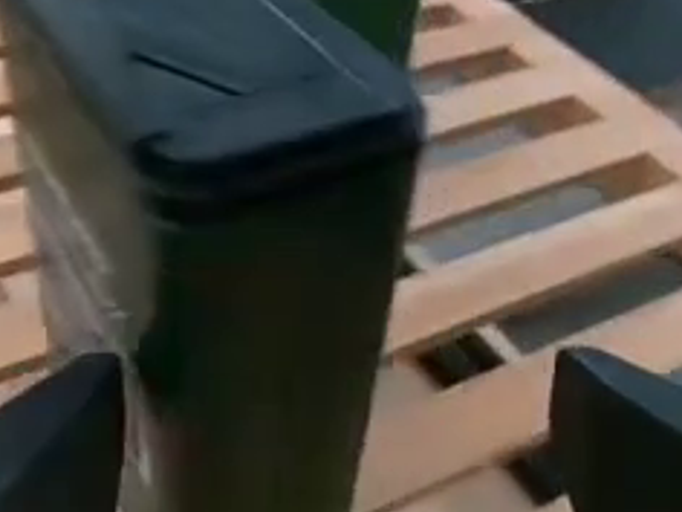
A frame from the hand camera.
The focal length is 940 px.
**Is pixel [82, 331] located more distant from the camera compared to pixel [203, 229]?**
Yes.

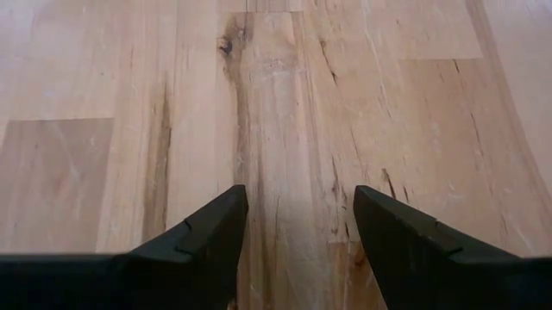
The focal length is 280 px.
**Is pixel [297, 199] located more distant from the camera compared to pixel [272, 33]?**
No.

